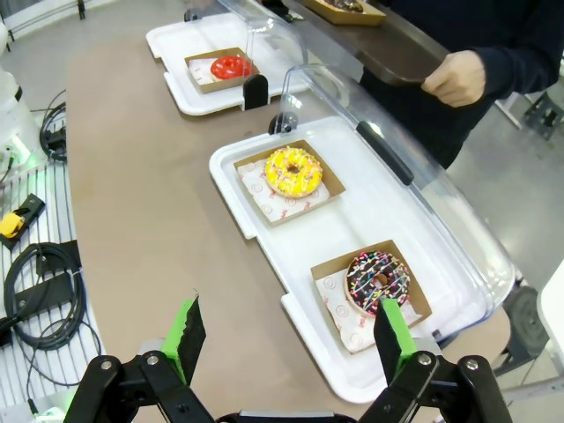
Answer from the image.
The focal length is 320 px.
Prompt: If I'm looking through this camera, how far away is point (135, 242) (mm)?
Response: 456

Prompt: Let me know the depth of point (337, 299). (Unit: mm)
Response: 428

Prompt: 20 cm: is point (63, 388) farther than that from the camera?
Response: yep

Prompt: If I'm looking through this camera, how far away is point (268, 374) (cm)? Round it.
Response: 38

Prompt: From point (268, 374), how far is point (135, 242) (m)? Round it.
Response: 0.28

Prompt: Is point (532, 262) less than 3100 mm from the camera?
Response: yep

